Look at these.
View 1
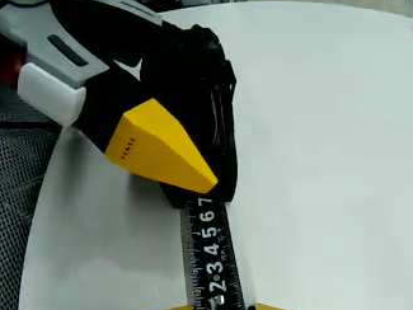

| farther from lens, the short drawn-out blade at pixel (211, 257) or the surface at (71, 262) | The surface at (71, 262) |
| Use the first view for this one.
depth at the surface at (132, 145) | 10.9 cm |
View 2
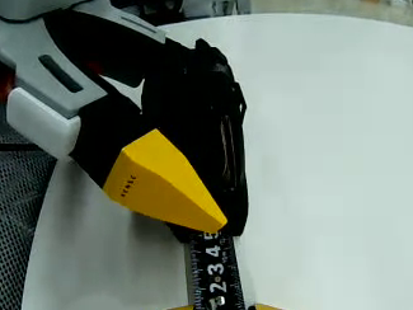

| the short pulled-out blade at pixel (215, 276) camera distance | 11.2 cm |
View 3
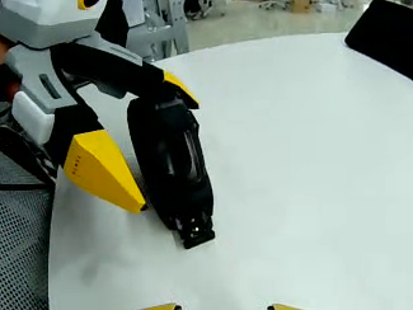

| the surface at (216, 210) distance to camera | 21.3 cm |
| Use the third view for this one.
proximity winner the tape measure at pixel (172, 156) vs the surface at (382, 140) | The tape measure at pixel (172, 156) |
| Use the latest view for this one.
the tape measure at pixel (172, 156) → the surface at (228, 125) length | 12.6 cm |
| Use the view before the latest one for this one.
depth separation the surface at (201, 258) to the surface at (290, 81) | 13.1 cm |
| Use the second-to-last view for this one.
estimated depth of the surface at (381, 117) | 21.0 cm |
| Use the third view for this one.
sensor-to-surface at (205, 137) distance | 28.5 cm |
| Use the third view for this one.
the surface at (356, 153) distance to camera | 24.1 cm |
